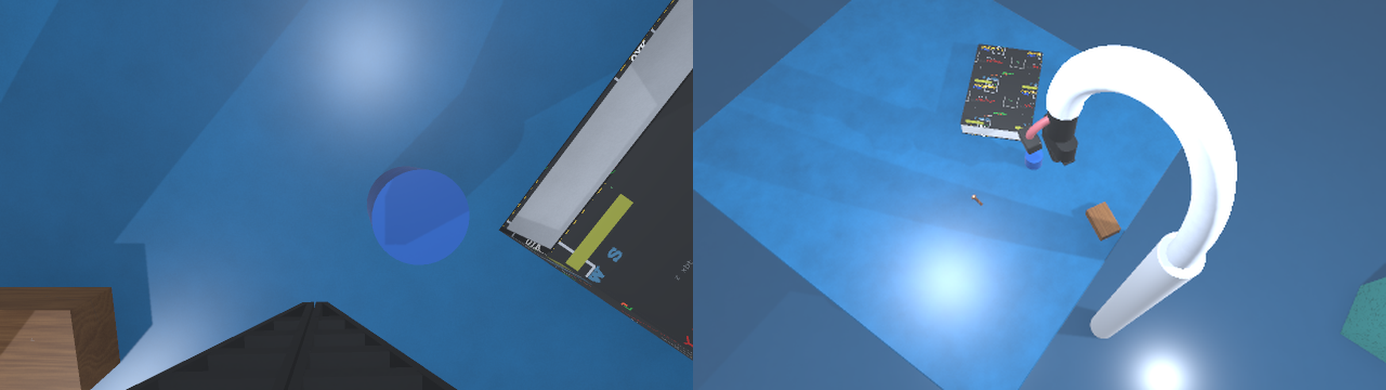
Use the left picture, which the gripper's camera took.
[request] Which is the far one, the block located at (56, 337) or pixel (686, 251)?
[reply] the block located at (56, 337)
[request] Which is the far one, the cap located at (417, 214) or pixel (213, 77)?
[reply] pixel (213, 77)
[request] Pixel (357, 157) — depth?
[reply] 13.5 centimeters
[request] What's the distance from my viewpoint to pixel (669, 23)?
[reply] 12.1 centimeters
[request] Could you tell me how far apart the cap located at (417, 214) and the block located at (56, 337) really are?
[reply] 16.0 centimeters
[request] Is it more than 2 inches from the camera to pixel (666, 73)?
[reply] yes
